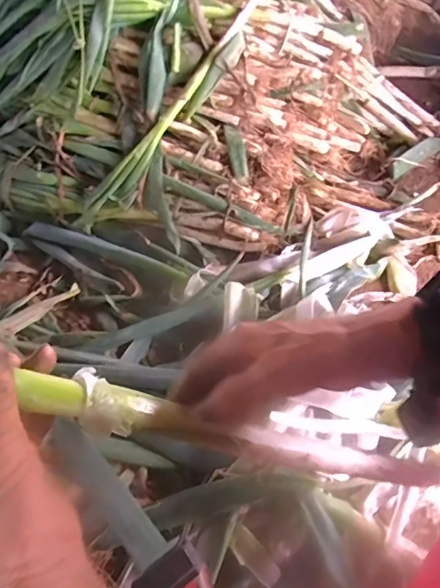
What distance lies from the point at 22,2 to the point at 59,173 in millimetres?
367

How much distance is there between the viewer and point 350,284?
950mm

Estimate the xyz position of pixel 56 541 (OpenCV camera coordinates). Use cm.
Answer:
(-7.8, 11.7, 23.5)

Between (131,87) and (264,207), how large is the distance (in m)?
0.409

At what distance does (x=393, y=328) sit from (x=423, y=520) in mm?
516

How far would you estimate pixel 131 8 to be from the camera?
1.035 m

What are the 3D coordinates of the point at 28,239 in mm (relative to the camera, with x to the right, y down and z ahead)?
(-438, -124, 1106)

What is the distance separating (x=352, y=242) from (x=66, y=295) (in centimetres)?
60.0

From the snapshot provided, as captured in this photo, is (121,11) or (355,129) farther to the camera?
(355,129)

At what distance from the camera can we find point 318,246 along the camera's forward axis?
104.6 centimetres

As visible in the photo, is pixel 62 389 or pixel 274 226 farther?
pixel 274 226

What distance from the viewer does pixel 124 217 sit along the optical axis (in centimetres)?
108.8

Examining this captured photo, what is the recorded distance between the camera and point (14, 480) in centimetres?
23.9

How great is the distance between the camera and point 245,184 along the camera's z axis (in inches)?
41.67

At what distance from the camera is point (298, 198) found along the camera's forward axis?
1.095 metres

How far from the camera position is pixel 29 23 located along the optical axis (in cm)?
103.7

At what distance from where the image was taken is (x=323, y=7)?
4.223 ft

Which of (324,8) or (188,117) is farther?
(324,8)

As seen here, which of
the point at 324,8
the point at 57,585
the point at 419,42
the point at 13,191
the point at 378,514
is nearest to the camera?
the point at 57,585

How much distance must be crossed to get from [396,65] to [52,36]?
39.41 inches

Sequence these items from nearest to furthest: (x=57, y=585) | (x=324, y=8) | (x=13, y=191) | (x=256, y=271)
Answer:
(x=57, y=585)
(x=256, y=271)
(x=13, y=191)
(x=324, y=8)

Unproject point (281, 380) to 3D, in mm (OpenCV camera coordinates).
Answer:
(39, 55, 313)

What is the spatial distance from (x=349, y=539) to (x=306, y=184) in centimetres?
73.3
